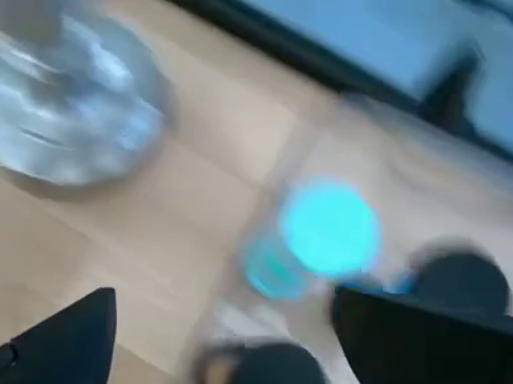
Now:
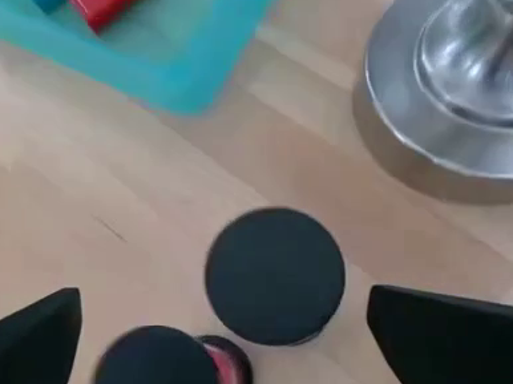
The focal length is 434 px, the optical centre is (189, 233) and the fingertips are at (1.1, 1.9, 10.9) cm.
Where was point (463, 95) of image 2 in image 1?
[31, 124]
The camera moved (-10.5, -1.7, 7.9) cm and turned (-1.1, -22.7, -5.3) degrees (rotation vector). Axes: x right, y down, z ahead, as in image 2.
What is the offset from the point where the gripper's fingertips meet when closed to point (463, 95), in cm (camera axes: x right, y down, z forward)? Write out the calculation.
Match in image 1: (31, 124)
Lens distortion: small
Without the rotation = (31, 124) rotated by (1.1, 22.7, 5.3) degrees = (219, 116)
Parallax in x = 219 - 463 = -244 px
Pixels from centre = 219 - 189 = 30 px
Depth = (focal length * move right - pixels from centre * move ahead) / parallax = (434 * (-10.5) - 30 * 7.9) / (-244) = (-4557 - 237) / (-244) = -4794 / (-244) = 19.6 cm
Right of the camera ~ 12.5 cm
Down from the camera ~ -6.4 cm
From the fingertips = (right, down, depth) - fingertips = (12.5, -6.4, 19.6) - (1.1, 1.9, 10.9) = (11.4, -8.3, 8.7) cm
Between the fingers? no
